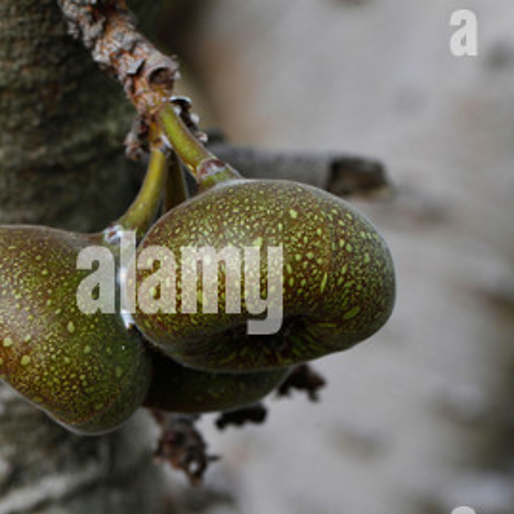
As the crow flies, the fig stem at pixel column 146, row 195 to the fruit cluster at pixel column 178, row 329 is 0.03 m.
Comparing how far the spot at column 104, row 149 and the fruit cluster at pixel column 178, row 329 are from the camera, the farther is the spot at column 104, row 149.
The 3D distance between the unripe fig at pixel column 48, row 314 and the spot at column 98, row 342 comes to 0.01 m.
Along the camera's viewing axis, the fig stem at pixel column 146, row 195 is 0.22 m out.
